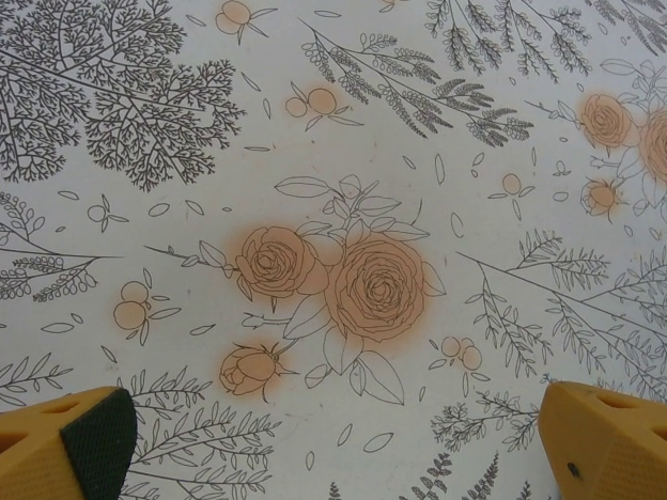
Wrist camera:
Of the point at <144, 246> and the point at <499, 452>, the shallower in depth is the point at <144, 246>.
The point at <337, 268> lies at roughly 16 centimeters from the camera.
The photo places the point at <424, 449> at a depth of 16 centimeters.
